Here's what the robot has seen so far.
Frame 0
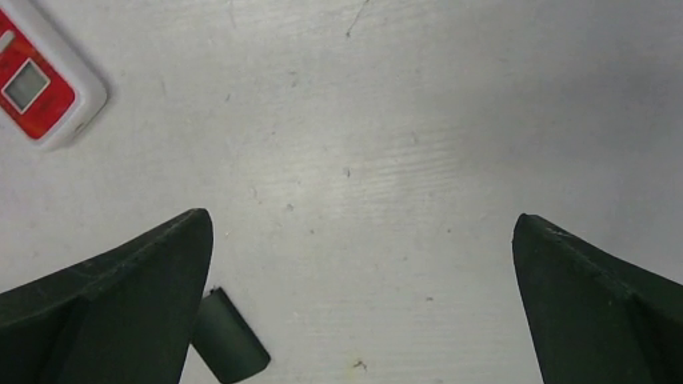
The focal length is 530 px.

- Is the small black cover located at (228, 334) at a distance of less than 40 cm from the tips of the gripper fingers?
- yes
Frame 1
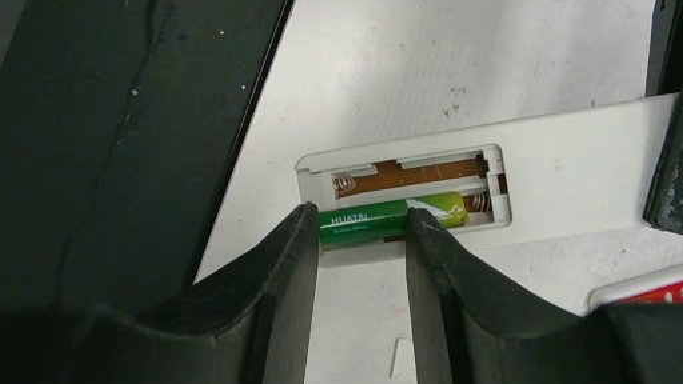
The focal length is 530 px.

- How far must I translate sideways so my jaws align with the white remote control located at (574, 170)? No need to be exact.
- Roughly 6 cm right for the white remote control located at (574, 170).
